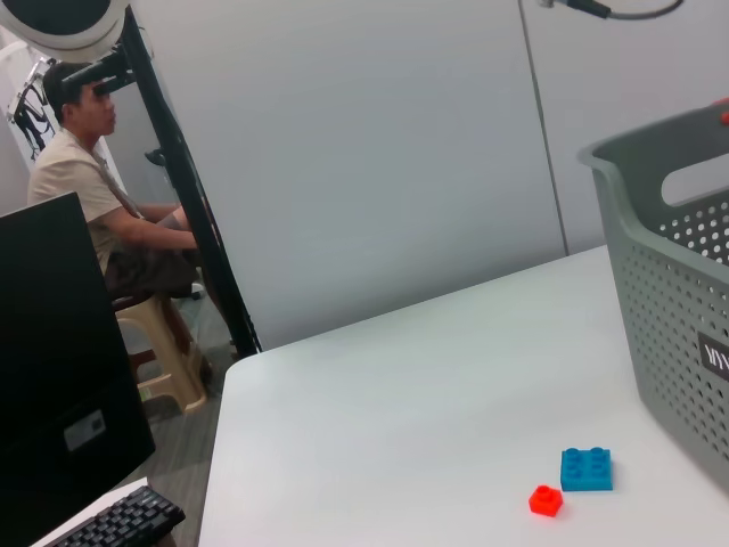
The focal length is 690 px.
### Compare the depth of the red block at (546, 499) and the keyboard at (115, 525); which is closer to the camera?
the red block

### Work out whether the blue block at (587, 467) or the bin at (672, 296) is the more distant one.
the blue block

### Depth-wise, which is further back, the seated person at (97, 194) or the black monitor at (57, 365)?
the seated person

